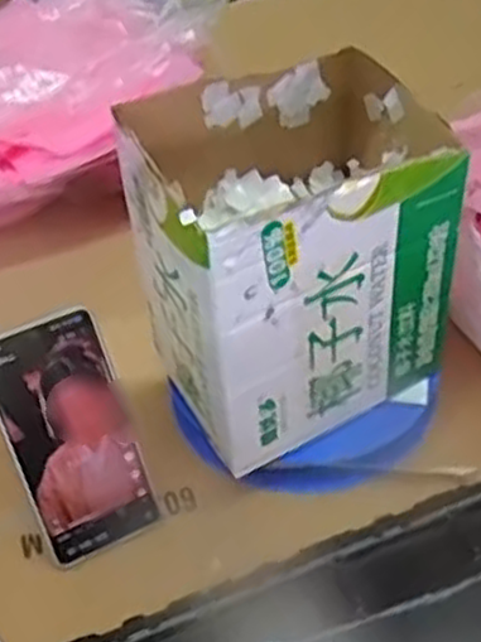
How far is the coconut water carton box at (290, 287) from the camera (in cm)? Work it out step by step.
Endpoints: (199, 79), (282, 456)
True span ≈ 25.9 cm
Span in the image = √((282 - 199)² + (456 - 79)²) = 386 px
Focal length ≈ 900 px
Depth = focal length · true span / span in the image = 900 · 25.9 / 386 = 60.4 cm
